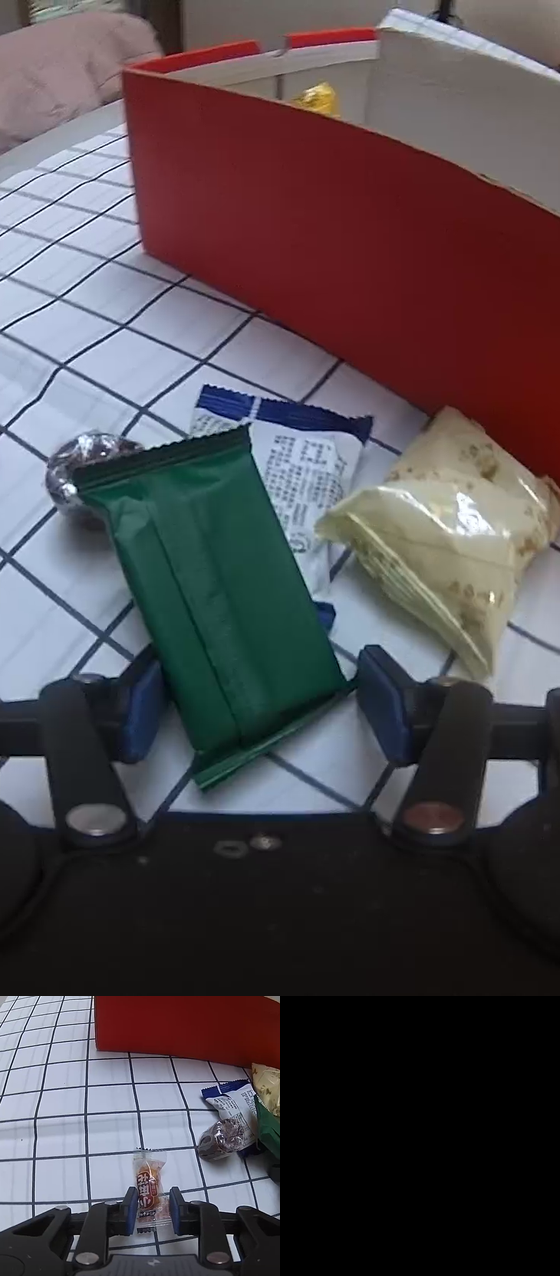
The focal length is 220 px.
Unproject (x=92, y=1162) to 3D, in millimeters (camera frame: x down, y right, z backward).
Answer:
(22, -40, -184)

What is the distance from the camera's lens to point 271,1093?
218 mm

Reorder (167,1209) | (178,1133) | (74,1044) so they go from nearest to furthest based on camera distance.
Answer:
(167,1209) → (178,1133) → (74,1044)

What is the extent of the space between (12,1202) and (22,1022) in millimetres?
257

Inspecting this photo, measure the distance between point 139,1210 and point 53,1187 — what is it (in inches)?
2.87

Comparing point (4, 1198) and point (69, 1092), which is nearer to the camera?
point (4, 1198)

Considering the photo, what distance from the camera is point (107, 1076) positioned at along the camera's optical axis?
0.228 metres

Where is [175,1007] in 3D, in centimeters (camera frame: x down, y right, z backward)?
(-12.3, 3.2, -18.8)

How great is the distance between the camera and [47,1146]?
0.186 meters

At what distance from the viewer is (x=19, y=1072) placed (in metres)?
0.222

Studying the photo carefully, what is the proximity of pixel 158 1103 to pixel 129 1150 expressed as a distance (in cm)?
5.8

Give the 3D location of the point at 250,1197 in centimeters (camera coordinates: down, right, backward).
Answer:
(5.5, 9.9, -18.0)

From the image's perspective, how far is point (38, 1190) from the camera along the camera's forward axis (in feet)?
0.549

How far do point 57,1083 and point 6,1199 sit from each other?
0.126 metres

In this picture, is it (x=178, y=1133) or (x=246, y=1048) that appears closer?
(x=178, y=1133)

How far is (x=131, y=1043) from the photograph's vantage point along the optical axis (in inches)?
9.29

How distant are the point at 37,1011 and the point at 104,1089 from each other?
20.3cm

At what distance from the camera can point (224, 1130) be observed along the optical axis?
17.3 centimetres

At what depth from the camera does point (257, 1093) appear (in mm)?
236

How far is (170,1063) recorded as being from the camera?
246 millimetres

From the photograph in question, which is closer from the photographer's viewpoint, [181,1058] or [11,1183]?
[11,1183]

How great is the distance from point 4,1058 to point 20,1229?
242 mm

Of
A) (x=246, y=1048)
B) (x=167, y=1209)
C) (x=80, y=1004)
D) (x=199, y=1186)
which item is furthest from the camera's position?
(x=80, y=1004)
